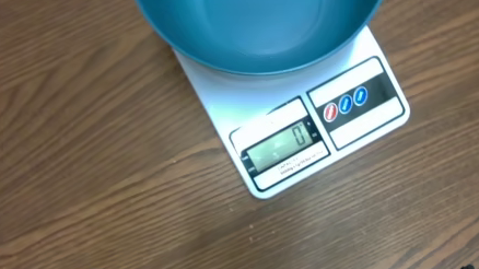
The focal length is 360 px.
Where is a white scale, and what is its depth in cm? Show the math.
Location: (294, 119)
Endpoints: (216, 129), (377, 43)
Size in pixels = sqrt((377 - 216)^2 + (129 - 43)^2) = 183 px
Actual size ≈ 15.1 cm
Distance from the camera = focal length * actual size / size in pixels = 360 * 15.1 / 183 = 29.7 cm
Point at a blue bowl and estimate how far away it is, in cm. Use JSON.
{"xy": [257, 21], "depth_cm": 28.1}
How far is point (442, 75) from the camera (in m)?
0.319
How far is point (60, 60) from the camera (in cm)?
31.4
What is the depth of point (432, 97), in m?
0.317
